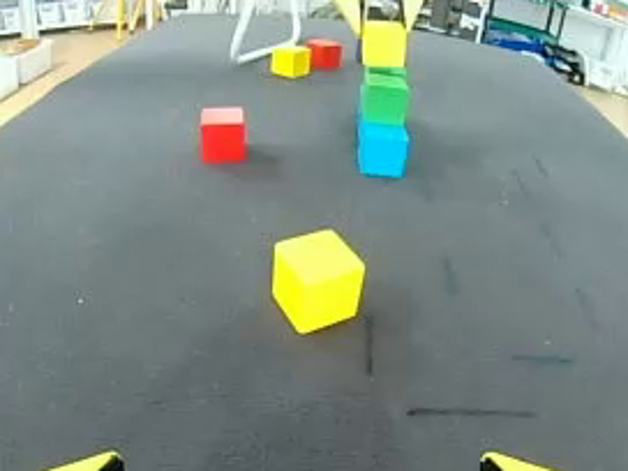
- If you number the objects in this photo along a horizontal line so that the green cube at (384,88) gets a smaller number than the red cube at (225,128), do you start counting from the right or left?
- right
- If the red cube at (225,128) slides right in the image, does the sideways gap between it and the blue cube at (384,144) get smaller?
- yes
